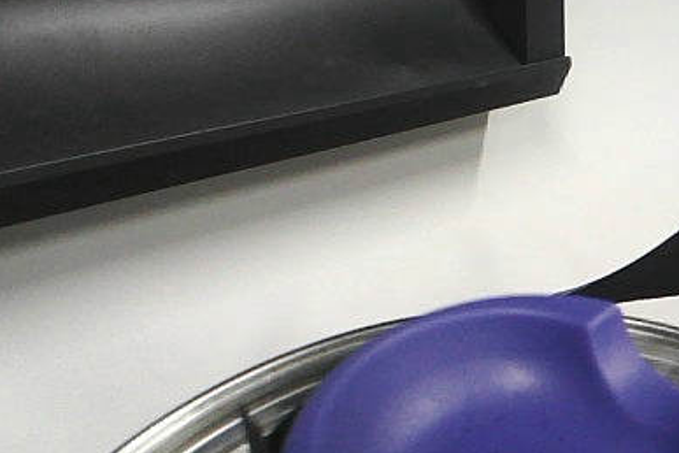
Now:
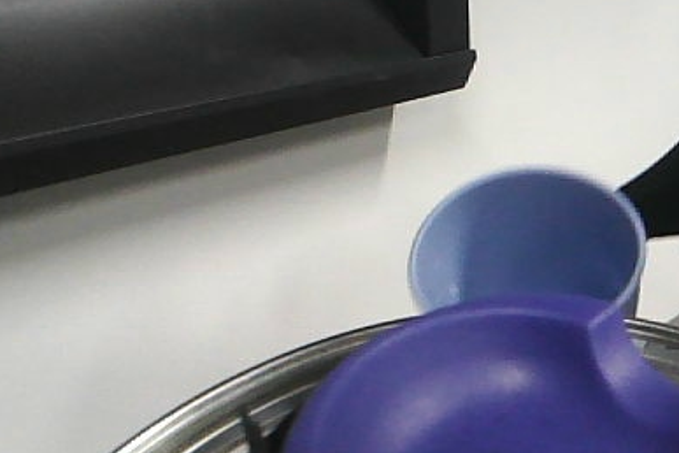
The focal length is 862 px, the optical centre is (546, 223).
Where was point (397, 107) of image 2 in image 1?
[492, 114]
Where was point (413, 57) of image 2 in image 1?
[511, 64]
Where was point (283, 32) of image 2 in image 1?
[390, 41]
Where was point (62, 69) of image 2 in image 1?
[193, 76]
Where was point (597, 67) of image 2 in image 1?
out of view
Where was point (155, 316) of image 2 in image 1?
[266, 311]
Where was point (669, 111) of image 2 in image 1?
out of view
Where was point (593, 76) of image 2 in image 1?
out of view
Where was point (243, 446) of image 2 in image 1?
on the gripper
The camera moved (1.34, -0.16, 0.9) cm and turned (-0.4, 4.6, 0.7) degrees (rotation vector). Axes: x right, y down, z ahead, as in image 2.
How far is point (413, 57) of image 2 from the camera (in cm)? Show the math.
Same point in image 1: (511, 64)
Lens distortion: small
Without the rotation = (511, 64) rotated by (0.4, -4.6, -0.7) degrees = (439, 58)
Parallax in x = 439 − 413 = 26 px
Pixels from centre = 439 − 546 = -107 px
Depth = (focal length × move right − pixels from centre × move ahead) ÷ parallax = (862 × 1.34 − (-107) × 0.9) ÷ 26 = (1155.08 − (-96.3)) ÷ 26 = 1251.38 ÷ 26 = 48.1 cm
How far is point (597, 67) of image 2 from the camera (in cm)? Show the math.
Same point in image 1: out of view, so can't triangulate
Depth by eye ≈ 72.4 cm
